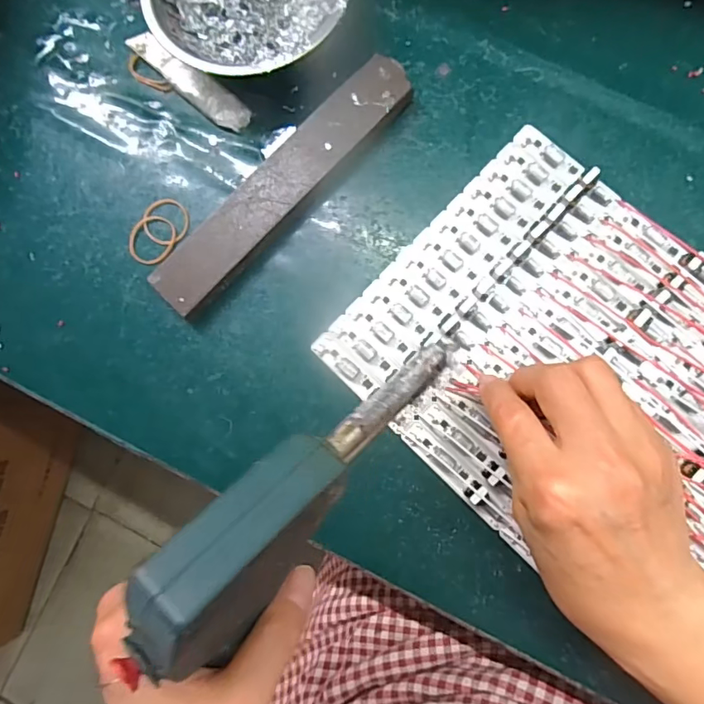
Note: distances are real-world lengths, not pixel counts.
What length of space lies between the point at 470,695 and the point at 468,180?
334mm

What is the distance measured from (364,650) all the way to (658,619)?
25.5cm

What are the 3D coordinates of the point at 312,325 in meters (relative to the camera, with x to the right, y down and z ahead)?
(-0.024, -0.017, 0.305)

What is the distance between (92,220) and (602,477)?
1.087ft

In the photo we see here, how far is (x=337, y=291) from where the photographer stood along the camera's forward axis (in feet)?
1.008

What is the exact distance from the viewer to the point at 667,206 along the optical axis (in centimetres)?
29.1

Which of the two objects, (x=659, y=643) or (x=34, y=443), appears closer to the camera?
(x=659, y=643)

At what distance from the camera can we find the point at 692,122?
29.2cm

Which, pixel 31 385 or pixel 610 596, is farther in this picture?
pixel 31 385

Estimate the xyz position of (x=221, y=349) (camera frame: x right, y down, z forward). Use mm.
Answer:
(-80, -2, 312)

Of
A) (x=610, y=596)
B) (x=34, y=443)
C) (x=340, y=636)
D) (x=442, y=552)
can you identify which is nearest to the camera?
(x=610, y=596)

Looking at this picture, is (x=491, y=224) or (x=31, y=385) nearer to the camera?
(x=491, y=224)

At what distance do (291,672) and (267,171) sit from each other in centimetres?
40.7

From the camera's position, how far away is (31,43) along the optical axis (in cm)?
34.5

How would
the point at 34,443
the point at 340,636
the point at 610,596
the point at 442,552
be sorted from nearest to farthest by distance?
the point at 610,596 < the point at 442,552 < the point at 340,636 < the point at 34,443

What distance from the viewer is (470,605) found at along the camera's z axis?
0.281m

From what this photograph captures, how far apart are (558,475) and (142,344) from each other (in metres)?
0.252

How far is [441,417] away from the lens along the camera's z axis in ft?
0.956

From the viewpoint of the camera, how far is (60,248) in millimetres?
332

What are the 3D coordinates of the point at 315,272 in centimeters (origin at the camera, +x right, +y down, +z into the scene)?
(-2.2, -5.0, 31.0)

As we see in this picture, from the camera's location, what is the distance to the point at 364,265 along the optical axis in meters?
0.308

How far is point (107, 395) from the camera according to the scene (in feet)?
1.048

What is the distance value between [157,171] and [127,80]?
7.0cm
